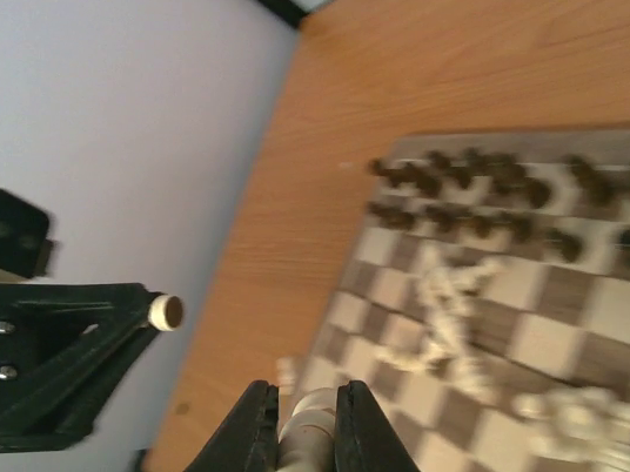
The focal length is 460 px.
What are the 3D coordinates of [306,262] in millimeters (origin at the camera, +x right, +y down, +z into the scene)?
(-10, 28, 490)

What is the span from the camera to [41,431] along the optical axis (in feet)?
0.66

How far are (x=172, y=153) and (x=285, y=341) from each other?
0.36 m

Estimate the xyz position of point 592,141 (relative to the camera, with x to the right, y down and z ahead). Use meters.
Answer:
(0.163, -0.055, 0.272)

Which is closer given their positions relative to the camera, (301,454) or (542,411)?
(301,454)

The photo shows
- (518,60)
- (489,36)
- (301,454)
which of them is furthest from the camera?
(489,36)

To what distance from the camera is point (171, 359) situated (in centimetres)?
67.8

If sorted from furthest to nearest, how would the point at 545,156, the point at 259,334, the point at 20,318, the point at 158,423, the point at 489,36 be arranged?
the point at 158,423, the point at 259,334, the point at 489,36, the point at 545,156, the point at 20,318

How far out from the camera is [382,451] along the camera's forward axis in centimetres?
6.3

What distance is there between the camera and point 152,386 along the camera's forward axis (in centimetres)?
66.2

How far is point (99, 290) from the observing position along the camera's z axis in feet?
0.69

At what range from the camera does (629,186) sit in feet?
0.70

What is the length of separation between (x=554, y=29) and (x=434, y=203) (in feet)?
0.53

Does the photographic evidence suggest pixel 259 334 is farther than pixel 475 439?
Yes

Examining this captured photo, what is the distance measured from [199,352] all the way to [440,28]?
47.7 cm

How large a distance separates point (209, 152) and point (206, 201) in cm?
7.7

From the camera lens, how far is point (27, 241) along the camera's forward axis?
249 mm

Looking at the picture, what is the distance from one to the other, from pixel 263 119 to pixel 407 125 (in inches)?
14.73

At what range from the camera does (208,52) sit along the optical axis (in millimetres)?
707

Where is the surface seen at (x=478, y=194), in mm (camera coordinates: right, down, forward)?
(113, -29, 319)

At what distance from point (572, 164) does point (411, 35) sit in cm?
31.8

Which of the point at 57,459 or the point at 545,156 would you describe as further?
the point at 57,459

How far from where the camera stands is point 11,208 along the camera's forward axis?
9.52 inches
